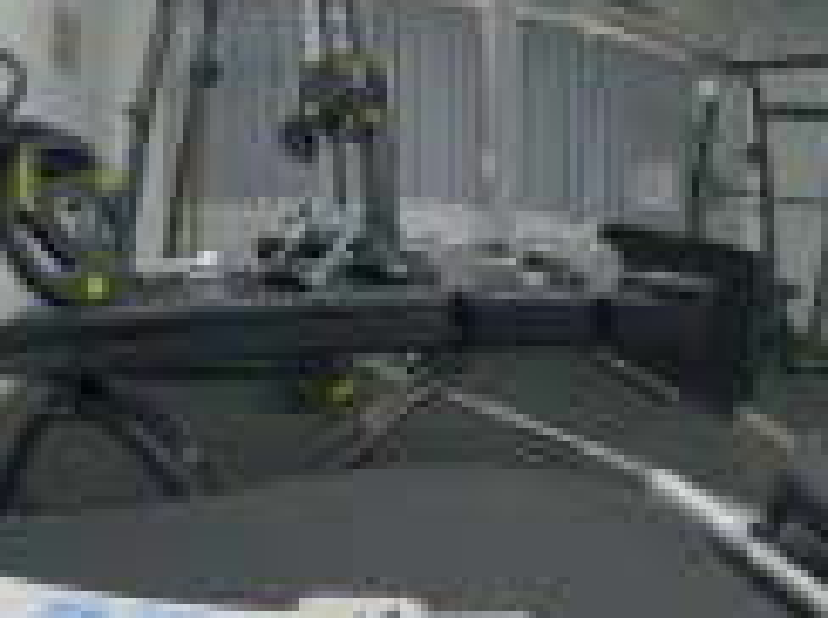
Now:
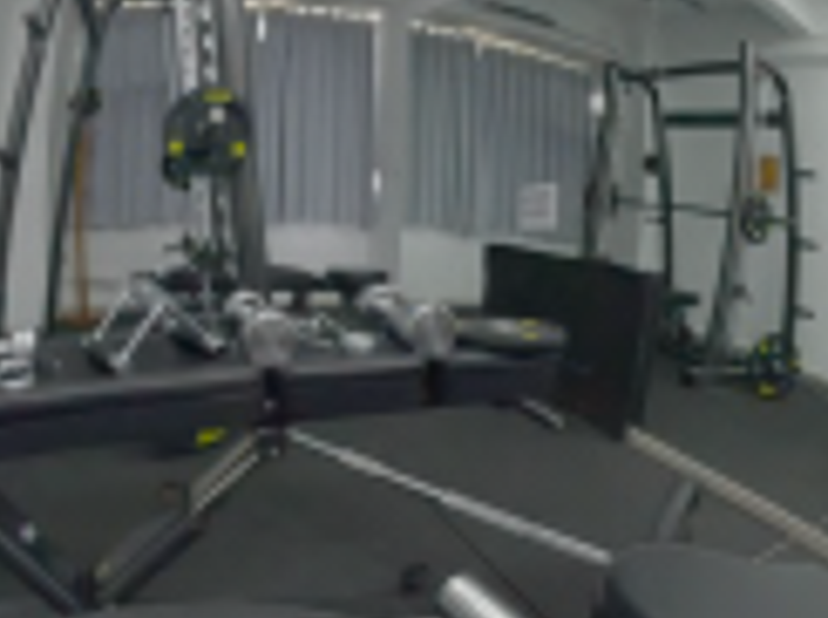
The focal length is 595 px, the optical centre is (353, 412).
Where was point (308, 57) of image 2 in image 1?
[419, 38]
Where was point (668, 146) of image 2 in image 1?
[769, 137]
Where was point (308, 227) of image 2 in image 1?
[423, 204]
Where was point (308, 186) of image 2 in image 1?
[423, 164]
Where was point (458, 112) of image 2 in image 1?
[567, 96]
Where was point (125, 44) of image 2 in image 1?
[238, 20]
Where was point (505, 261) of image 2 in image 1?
[623, 238]
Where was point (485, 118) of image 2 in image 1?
[593, 103]
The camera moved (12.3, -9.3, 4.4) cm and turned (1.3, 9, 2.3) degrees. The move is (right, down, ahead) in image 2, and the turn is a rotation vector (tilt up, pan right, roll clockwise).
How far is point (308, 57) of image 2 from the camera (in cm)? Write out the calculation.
Same point in image 1: (419, 38)
Lens distortion: too large to triangulate
Estimated depth ≈ 398.3 cm
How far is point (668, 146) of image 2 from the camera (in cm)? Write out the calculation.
Same point in image 1: (769, 137)
Lens distortion: too large to triangulate
Estimated depth ≈ 425.2 cm
